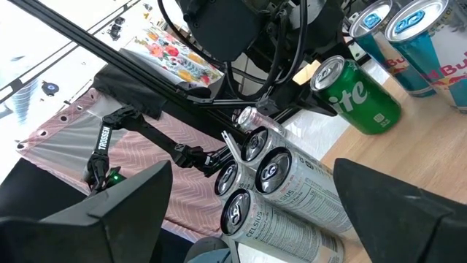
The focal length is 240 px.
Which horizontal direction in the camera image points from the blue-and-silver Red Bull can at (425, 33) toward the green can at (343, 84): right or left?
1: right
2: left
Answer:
2
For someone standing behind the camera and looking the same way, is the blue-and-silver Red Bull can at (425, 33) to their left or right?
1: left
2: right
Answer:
2
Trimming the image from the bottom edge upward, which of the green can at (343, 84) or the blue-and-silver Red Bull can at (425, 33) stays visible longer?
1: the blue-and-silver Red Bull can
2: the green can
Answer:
1
